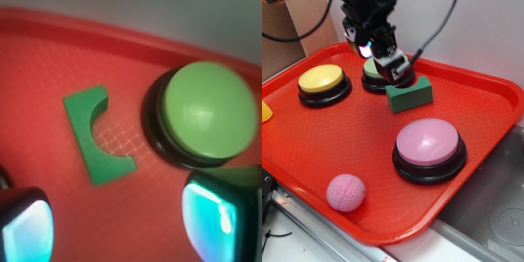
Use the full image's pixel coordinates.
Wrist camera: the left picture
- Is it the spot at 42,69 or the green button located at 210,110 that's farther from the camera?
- That's the spot at 42,69.
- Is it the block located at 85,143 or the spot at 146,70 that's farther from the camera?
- That's the spot at 146,70.
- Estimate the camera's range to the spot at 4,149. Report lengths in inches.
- I'd estimate 4.8in.
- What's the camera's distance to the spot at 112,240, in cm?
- The camera is 12.4cm from the spot at 112,240.
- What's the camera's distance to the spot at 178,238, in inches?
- I'd estimate 5.2in.
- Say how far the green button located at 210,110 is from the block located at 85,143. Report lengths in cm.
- Approximately 8.0cm.
